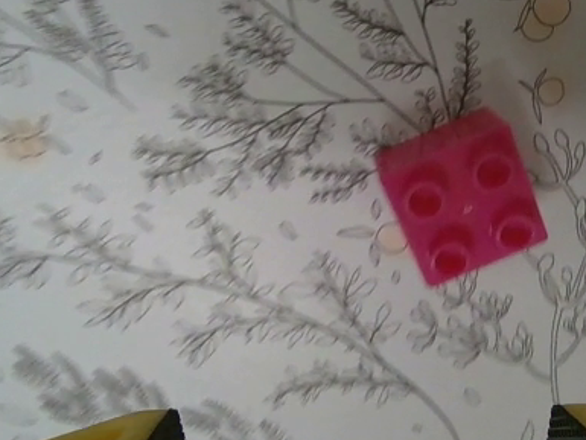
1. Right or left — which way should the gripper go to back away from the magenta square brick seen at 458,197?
left
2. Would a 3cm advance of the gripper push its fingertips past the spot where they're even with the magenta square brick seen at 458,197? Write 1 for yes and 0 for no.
0
